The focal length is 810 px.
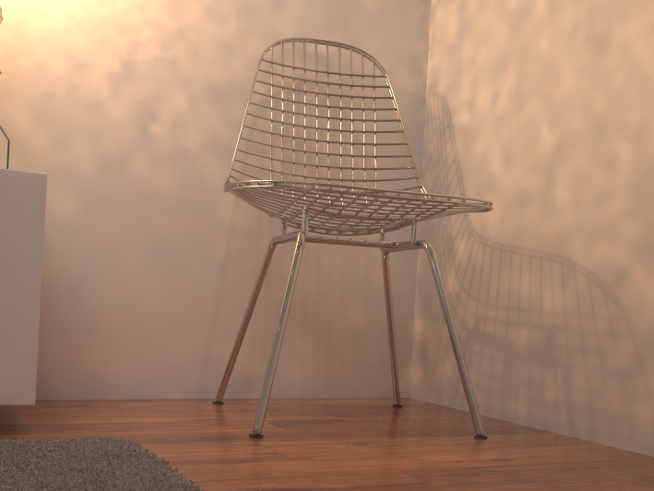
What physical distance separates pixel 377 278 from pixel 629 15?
2.92ft

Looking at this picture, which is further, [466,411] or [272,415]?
[466,411]

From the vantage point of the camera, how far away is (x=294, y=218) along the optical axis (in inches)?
69.7

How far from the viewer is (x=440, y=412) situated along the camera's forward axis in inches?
76.4

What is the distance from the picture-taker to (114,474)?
1.01 metres

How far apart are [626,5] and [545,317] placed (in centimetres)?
65

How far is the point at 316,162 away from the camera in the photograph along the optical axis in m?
1.98

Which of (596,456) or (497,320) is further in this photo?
(497,320)

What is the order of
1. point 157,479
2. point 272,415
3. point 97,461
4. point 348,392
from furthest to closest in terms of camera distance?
point 348,392 → point 272,415 → point 97,461 → point 157,479

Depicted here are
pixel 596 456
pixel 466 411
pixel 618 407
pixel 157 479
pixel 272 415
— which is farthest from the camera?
pixel 466 411

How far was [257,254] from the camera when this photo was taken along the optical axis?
2.03 meters

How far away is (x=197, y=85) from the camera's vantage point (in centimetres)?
198

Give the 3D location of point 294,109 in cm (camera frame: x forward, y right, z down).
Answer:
(199, -8, -33)

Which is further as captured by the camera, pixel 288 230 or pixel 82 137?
pixel 288 230

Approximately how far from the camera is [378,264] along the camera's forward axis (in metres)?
2.18

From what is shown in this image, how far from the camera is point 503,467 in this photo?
129 cm

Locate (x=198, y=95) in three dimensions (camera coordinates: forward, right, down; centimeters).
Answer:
(198, -31, -36)

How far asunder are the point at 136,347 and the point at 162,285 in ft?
0.51

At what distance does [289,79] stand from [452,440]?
1.02 m

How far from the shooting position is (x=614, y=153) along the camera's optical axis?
64.2 inches

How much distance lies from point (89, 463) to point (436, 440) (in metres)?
0.70

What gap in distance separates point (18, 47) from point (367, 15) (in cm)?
89

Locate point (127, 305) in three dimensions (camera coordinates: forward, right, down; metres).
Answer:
(1.88, -0.46, 0.14)
